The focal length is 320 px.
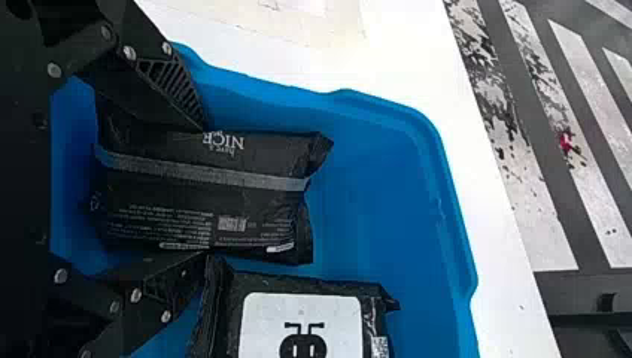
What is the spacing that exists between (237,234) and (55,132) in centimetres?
10.1

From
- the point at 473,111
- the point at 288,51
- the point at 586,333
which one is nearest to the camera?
the point at 288,51

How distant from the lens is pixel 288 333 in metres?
0.165

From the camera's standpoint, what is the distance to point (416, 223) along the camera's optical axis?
0.211 metres

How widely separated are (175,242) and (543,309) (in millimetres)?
334

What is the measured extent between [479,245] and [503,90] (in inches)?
84.04

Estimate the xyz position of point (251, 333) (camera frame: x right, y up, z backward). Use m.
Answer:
(-0.034, -0.076, -0.158)

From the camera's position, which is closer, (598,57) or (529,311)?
(529,311)

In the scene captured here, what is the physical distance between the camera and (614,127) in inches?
104.30

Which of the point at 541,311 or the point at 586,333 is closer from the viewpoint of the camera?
the point at 541,311

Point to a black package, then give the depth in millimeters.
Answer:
[257,202], 182 millimeters

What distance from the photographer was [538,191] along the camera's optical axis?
1.786m

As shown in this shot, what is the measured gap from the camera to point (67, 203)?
0.168 metres

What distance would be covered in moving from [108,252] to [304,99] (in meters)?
0.138

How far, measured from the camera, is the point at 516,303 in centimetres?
29.6

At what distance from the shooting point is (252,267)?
0.660 ft

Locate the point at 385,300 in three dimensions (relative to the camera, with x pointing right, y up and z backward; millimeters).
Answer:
(41, -78, -206)

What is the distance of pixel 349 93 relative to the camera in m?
0.199
